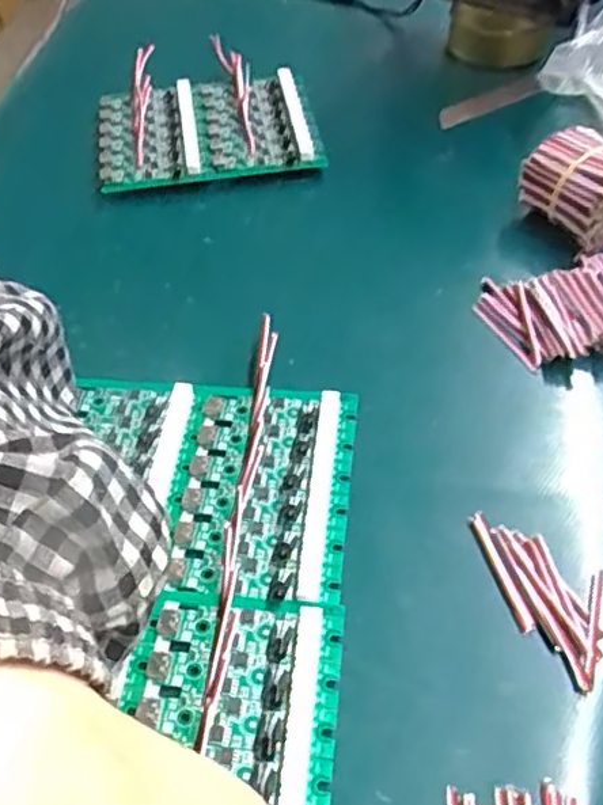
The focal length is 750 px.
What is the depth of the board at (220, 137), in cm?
44.9
